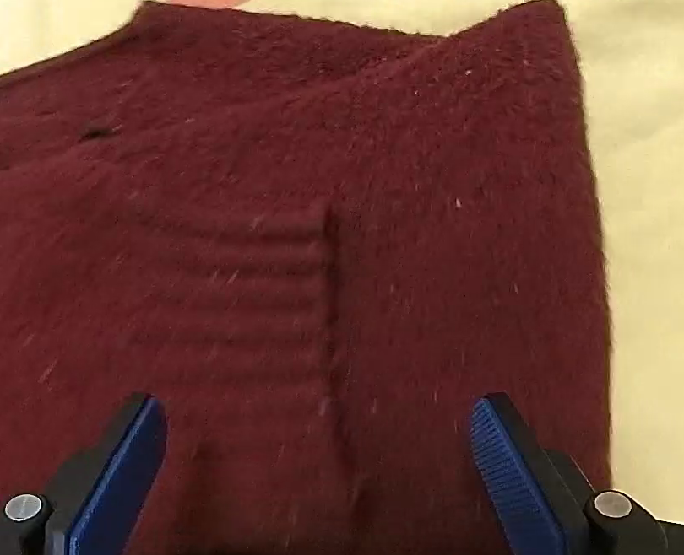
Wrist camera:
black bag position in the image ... no black bag in view
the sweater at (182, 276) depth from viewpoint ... 17.1 cm
